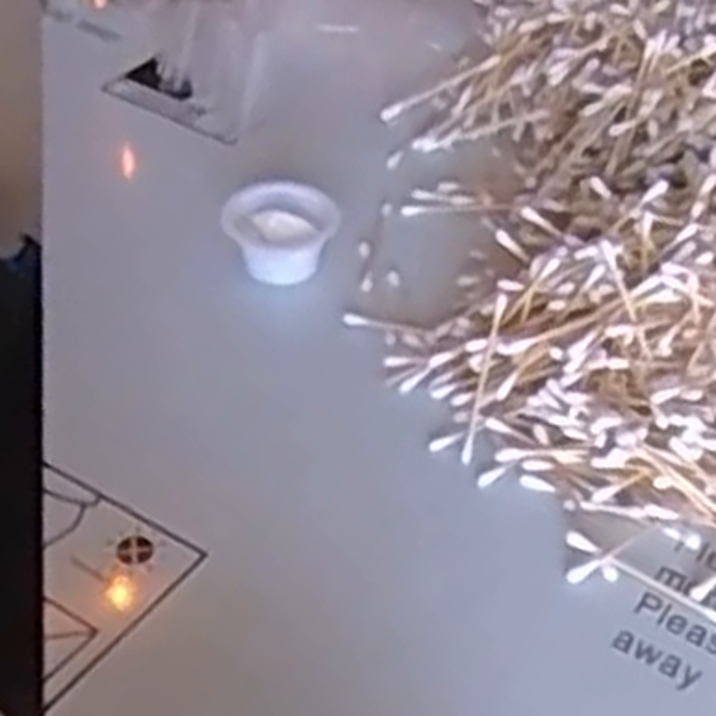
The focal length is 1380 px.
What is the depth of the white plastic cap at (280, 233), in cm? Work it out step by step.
Endpoints: (221, 225), (339, 225)
Actual span ≈ 5.6 cm
Apparent span = 339 − 221 = 118 px
Depth = focal length × actual span ÷ apparent span = 1380 × 5.6 ÷ 118 = 65.5 cm
